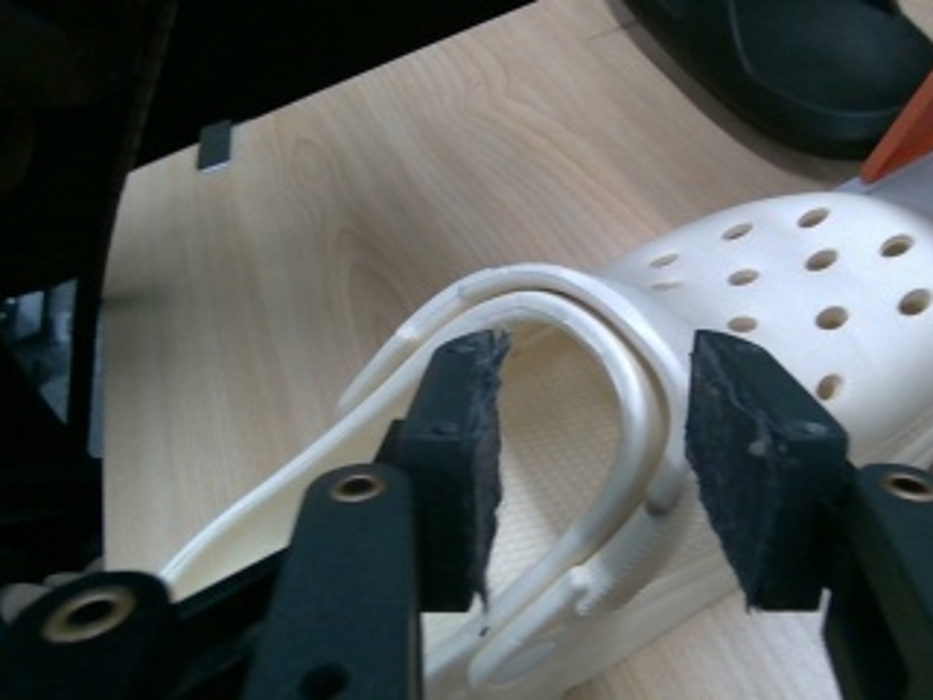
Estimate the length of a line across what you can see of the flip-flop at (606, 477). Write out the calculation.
Actual span ≈ 11.2 cm
Endpoints: (476, 274), (691, 610)
Span in the image = √((691 - 476)² + (610 - 274)²) = 399 px
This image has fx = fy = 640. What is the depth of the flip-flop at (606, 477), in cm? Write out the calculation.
Distance = focal length × actual span / span in the image = 640 × 11.2 / 399 = 18.0 cm
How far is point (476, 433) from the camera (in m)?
0.077
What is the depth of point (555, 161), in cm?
32.3
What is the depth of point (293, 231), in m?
0.329
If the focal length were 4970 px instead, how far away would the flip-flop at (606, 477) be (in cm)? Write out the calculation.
Distance = focal length × actual span / span in the image = 4970 × 11.2 / 399 = 139.5 cm
